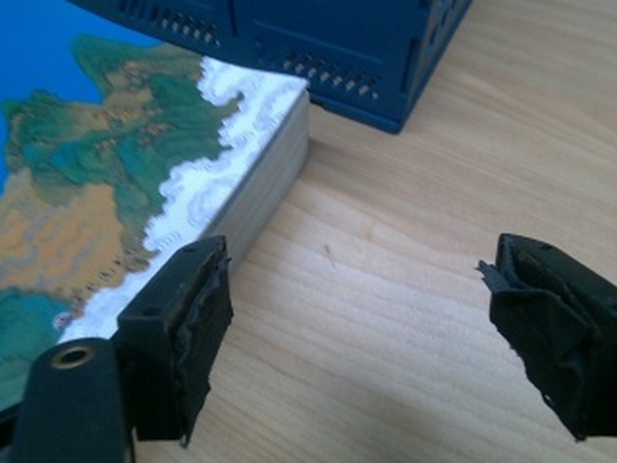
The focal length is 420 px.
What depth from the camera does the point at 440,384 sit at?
0.132 metres

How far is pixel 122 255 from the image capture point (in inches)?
4.48

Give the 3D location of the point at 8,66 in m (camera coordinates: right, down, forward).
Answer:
(-0.107, -0.059, 0.154)

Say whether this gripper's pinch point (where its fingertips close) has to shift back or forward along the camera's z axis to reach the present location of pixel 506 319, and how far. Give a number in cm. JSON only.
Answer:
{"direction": "back", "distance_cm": 2.5}

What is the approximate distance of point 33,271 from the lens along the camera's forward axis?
11.2 cm

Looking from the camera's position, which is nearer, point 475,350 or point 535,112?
point 475,350

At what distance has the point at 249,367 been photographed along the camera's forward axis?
0.135m

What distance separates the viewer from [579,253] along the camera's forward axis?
15.8cm

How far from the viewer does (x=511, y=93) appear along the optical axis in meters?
0.208

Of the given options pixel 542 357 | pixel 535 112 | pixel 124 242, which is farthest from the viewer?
pixel 535 112

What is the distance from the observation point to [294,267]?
0.154 m

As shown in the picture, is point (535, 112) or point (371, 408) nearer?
point (371, 408)

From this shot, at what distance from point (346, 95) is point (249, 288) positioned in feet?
0.321

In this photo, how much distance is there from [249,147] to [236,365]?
0.228 ft

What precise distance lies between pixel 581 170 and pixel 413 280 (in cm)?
9.9

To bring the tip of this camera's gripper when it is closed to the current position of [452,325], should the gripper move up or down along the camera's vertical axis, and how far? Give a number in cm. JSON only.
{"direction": "down", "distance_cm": 2.6}

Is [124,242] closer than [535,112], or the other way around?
[124,242]

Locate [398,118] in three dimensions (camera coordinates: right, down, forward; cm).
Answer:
(4.0, -5.0, 18.4)

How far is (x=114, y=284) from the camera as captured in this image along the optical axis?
0.358ft

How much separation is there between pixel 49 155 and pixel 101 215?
31 mm

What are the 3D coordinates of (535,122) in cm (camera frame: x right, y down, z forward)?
(10.9, -5.2, 19.6)

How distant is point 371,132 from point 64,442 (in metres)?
0.170

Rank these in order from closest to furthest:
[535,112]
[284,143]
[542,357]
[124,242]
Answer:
[542,357], [124,242], [284,143], [535,112]

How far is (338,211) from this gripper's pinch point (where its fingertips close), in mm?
57

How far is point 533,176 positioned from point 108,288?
169 millimetres

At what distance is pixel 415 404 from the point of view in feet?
0.423

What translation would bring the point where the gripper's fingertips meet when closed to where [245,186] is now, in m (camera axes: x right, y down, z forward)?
(-0.033, -0.021, 0.020)
